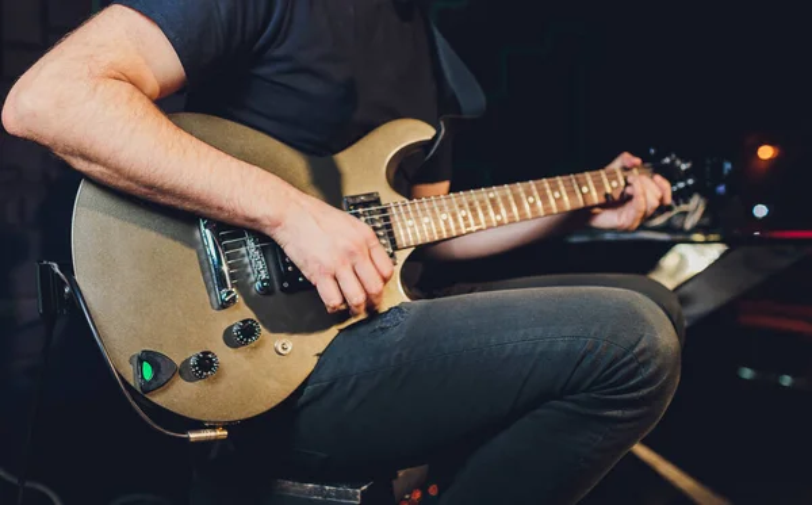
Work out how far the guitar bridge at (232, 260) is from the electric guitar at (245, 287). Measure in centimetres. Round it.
Around 3 centimetres, point to point.
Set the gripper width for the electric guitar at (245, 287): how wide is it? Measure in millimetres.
My estimate is 290 millimetres.
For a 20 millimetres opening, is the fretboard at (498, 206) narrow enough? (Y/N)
N
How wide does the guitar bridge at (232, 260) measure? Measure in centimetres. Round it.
roughly 9 centimetres
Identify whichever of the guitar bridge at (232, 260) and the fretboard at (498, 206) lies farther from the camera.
The fretboard is further away.
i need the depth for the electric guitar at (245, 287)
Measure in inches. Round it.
Close to 37 inches.
